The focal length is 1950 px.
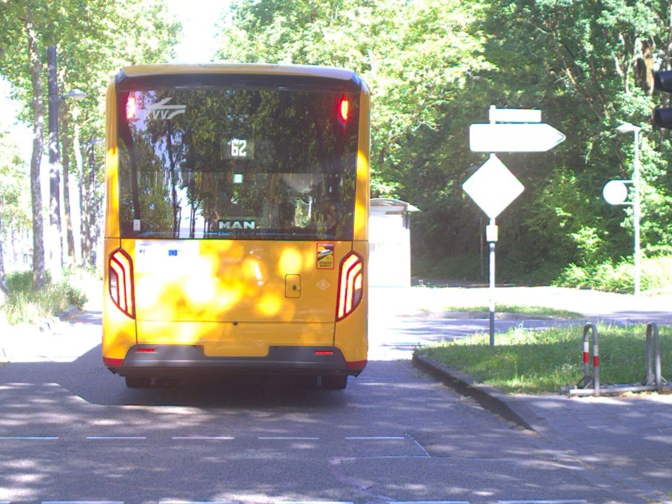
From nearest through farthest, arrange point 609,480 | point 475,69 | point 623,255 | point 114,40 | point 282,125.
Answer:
point 609,480, point 282,125, point 114,40, point 623,255, point 475,69

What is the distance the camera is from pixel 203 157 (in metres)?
17.9

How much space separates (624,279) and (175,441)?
41.5 meters

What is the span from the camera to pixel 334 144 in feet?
58.7

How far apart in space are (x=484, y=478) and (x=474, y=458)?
59.6 inches

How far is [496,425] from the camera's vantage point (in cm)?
1755

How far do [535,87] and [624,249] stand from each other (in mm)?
6473

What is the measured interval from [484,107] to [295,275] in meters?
48.2

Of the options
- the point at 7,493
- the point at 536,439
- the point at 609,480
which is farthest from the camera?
the point at 536,439

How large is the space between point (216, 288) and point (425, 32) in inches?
1615

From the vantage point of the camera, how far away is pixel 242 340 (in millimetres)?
17855

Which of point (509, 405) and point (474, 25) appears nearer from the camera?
point (509, 405)

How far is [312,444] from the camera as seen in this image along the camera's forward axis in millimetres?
15699

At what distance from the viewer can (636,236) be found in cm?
6055

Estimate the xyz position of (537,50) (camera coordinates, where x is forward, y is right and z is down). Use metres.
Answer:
(64.20, 6.59, -6.55)

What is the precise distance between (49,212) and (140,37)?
6160mm

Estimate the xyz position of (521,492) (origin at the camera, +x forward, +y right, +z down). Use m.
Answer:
(12.63, 1.20, 1.54)

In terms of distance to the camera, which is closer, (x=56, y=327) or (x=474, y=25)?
(x=56, y=327)

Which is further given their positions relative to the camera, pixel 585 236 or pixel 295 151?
pixel 585 236

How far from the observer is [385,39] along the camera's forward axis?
64.4 meters

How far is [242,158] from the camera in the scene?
17.9 metres

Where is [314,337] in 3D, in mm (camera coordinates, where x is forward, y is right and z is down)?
(17898, -202, 783)

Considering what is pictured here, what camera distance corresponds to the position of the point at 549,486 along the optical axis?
12954 mm
